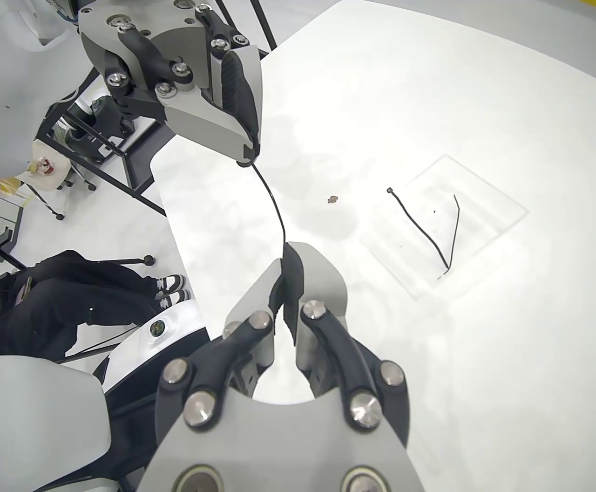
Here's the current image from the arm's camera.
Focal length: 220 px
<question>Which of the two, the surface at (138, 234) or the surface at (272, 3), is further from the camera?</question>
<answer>The surface at (272, 3).</answer>
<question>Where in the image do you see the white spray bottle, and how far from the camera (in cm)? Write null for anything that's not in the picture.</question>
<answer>null</answer>
